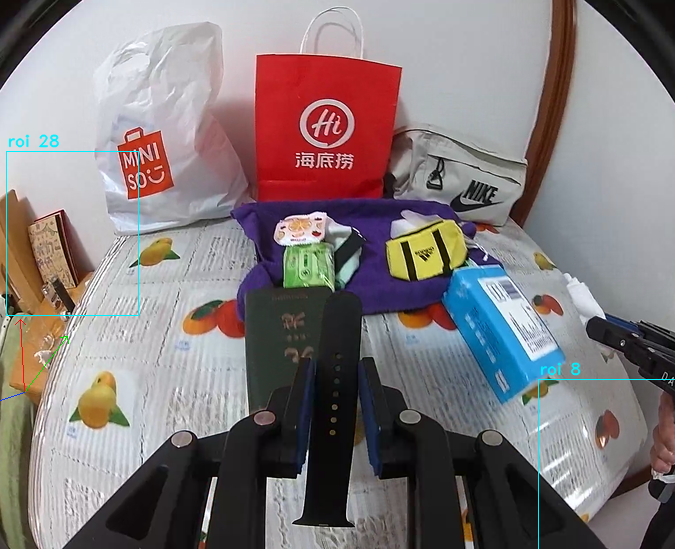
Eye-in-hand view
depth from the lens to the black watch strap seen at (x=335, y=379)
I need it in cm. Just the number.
11.6
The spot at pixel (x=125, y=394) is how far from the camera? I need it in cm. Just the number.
18.4
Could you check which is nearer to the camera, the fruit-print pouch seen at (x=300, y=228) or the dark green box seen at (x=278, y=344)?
dark green box
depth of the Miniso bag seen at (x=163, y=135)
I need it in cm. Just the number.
26.8
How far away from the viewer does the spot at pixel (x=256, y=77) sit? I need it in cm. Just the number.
31.8
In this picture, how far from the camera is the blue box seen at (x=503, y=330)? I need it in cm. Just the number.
23.2
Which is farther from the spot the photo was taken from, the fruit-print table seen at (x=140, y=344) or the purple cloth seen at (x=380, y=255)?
purple cloth
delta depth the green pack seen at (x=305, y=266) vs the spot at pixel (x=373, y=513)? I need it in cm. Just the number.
14.9
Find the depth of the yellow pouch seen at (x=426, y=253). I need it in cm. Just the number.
34.6
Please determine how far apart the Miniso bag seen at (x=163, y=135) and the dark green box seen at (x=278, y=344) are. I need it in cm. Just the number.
30.9
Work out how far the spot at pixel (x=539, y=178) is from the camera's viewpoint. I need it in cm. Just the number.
59.7
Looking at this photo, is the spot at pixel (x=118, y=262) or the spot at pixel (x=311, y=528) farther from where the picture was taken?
spot at pixel (x=118, y=262)
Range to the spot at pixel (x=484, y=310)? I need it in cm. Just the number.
25.3
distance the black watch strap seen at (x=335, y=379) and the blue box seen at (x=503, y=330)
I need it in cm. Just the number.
20.4
